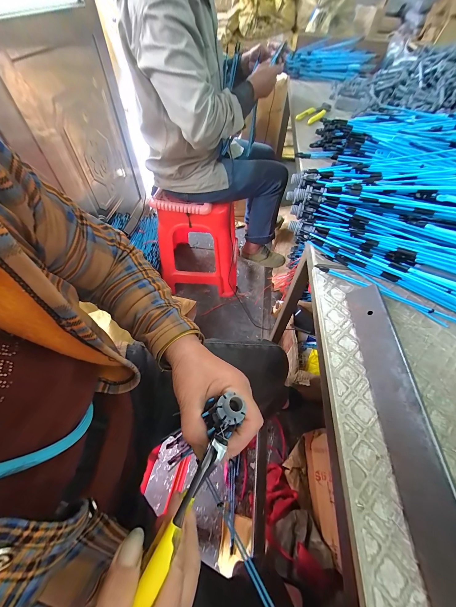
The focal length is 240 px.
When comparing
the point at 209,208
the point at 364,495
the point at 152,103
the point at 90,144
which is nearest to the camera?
the point at 364,495

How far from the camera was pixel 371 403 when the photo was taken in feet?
0.753

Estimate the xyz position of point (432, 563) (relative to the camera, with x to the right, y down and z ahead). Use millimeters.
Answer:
(141, 179, 162)

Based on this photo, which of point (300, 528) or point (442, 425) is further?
point (300, 528)

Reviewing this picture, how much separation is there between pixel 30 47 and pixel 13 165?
146.3 centimetres

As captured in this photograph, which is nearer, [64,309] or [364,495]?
[64,309]

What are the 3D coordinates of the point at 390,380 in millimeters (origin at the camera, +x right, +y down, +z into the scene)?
(157, 74, 228)

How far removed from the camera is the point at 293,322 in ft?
3.011

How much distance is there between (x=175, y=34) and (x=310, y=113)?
386 millimetres

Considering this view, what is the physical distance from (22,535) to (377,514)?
9.18 inches

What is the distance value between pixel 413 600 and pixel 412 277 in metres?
0.285

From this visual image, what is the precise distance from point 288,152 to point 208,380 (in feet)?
7.513

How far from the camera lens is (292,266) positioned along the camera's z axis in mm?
1091

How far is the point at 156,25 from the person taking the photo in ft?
1.605

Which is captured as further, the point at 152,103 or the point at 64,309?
the point at 152,103

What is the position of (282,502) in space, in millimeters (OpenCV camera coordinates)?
(172, 633, 750)

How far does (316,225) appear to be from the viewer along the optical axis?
32.6 centimetres

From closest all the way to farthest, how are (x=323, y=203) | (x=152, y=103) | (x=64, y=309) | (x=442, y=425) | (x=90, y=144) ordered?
(x=64, y=309) → (x=442, y=425) → (x=323, y=203) → (x=152, y=103) → (x=90, y=144)

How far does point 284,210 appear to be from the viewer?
1.366 metres

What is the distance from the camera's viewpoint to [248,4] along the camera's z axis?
1.299 m

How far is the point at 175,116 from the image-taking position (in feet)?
1.990

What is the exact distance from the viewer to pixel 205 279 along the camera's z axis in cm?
117.2

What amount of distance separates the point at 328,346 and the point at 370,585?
17.8 cm
